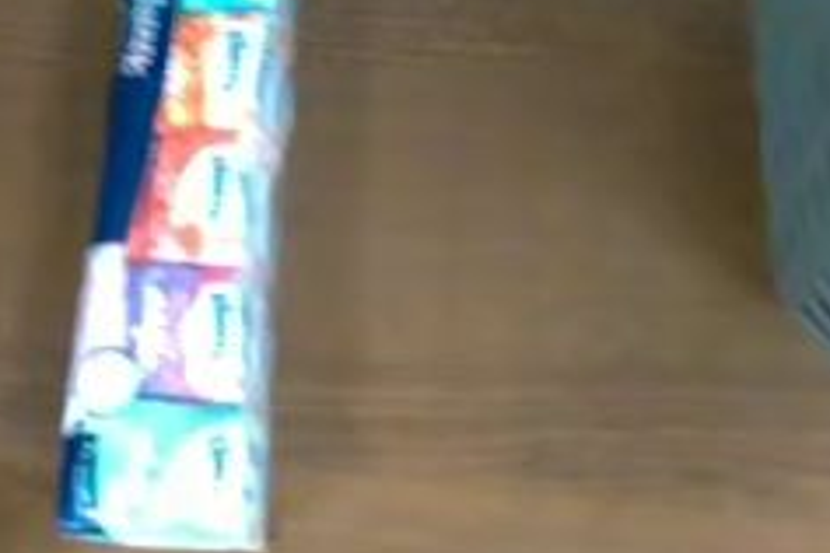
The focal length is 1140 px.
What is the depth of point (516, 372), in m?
0.477
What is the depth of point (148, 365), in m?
0.434
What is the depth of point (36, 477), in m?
0.490
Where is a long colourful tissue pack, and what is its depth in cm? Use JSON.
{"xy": [162, 491], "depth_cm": 42.0}
